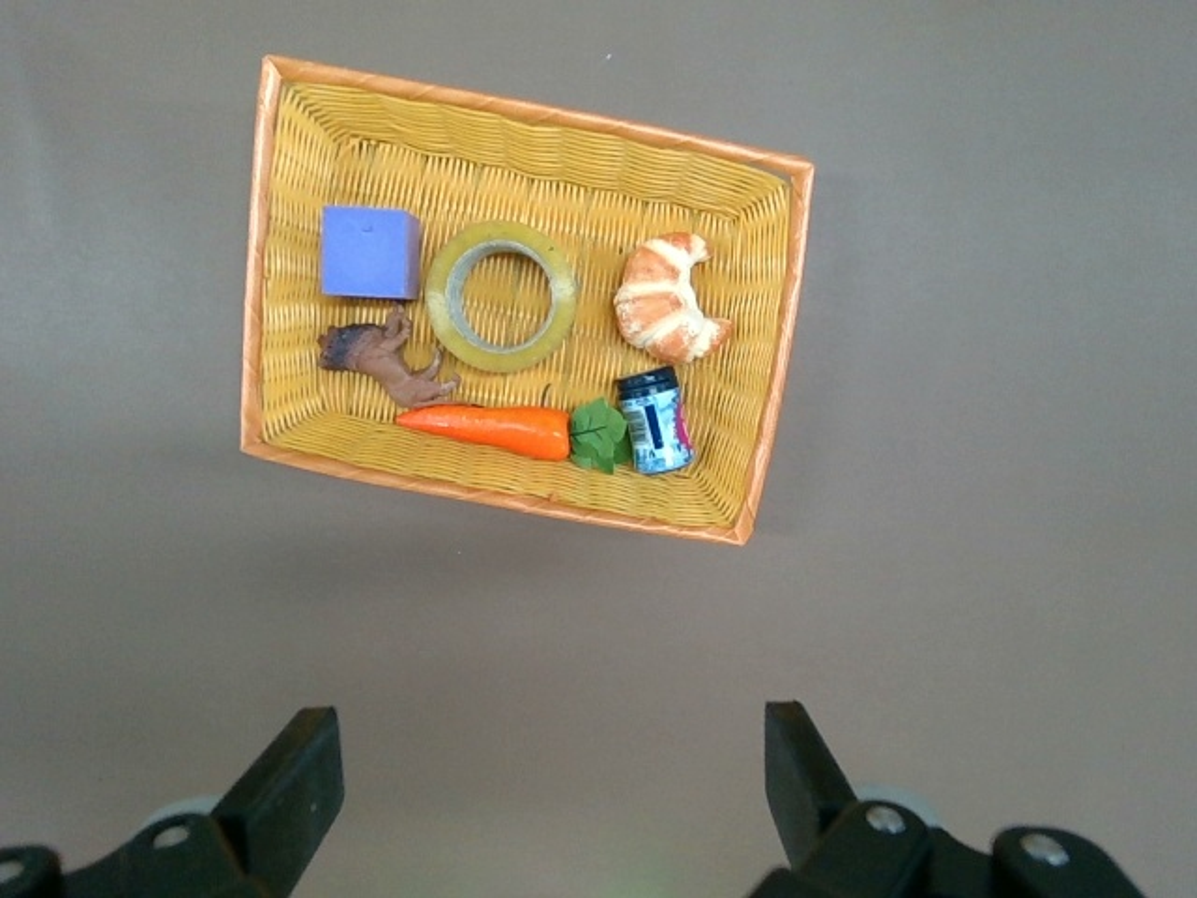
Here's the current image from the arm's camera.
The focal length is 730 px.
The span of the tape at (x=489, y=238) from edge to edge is 0.114 m.
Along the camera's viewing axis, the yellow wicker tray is 0.552 m out.
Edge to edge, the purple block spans 0.067 m.
